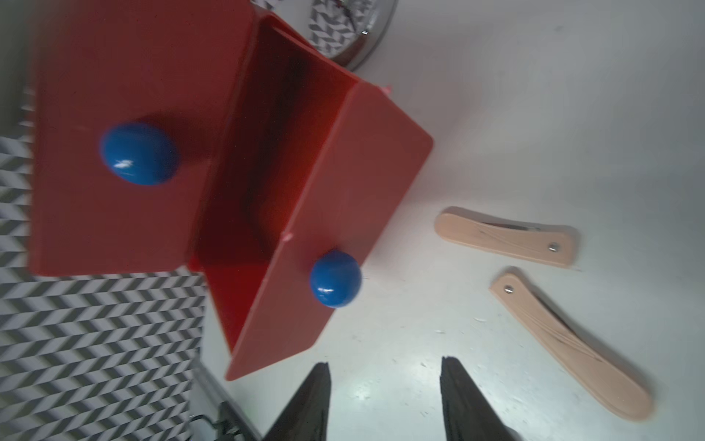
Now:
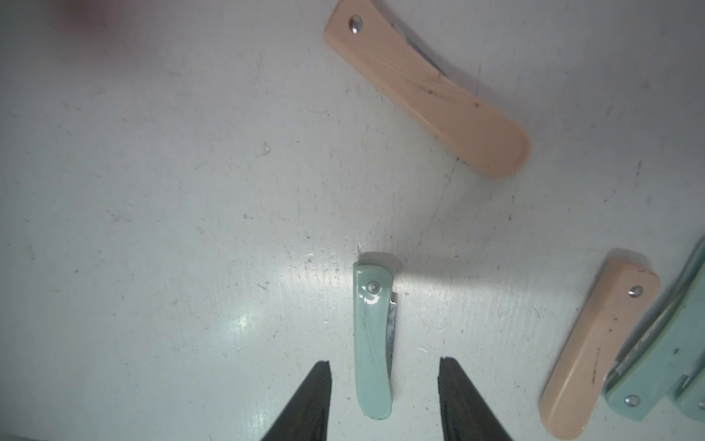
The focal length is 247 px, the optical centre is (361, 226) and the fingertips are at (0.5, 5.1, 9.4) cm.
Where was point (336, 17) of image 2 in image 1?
[496, 283]
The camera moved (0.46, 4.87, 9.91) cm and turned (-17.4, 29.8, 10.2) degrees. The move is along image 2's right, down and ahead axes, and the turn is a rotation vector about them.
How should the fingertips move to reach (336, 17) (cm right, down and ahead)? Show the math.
Match in image 1: (496, 283)
Lens distortion: small, but non-square pixels can throw off triangulation
Depth by eye ~ 10.4 cm
Right of the camera ~ -1.1 cm
Down from the camera ~ -8.2 cm
From the fingertips = (right, down, depth) - fingertips = (-1.1, -8.2, 10.4) - (0.5, 5.1, 9.4) = (-1.6, -13.3, 1.0) cm
Between the fingers? no
